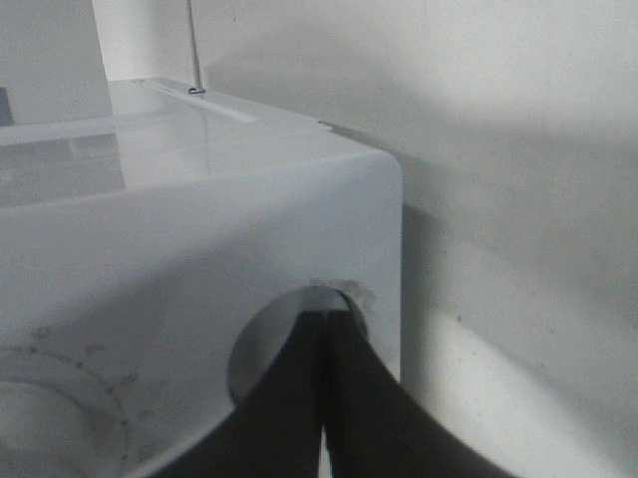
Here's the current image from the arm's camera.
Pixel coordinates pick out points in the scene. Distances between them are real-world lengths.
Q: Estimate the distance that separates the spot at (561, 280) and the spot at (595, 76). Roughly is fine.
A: Close to 40 mm.
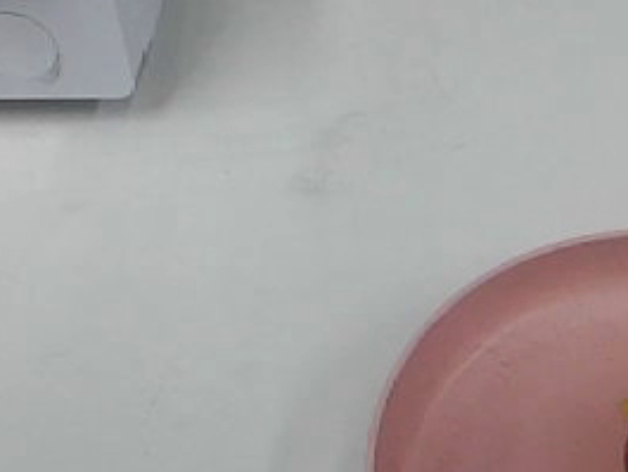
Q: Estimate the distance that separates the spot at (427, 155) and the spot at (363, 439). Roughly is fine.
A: Close to 152 mm.
